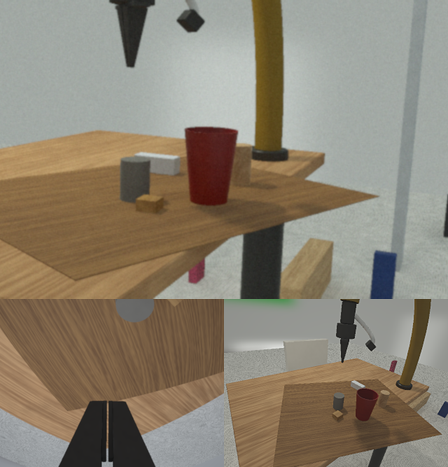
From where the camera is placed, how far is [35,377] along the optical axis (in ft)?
1.195

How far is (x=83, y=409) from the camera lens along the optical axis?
0.448 meters

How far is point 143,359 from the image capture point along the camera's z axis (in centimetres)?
33.1

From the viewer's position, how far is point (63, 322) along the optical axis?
0.894ft

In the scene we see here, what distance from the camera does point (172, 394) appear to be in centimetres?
41.0

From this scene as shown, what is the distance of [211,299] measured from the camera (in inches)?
9.51

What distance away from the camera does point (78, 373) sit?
0.355 meters

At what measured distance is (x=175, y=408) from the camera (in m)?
0.454

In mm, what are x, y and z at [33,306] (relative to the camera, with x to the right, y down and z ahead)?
(-121, -116, 249)

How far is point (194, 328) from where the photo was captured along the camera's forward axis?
282 millimetres
